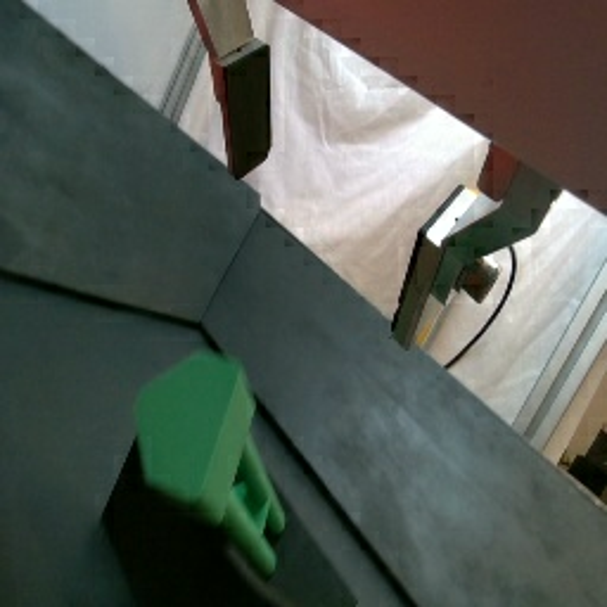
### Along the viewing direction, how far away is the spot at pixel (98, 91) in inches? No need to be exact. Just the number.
16

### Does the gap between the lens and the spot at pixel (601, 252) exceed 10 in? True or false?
true

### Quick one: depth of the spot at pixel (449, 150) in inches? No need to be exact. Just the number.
24

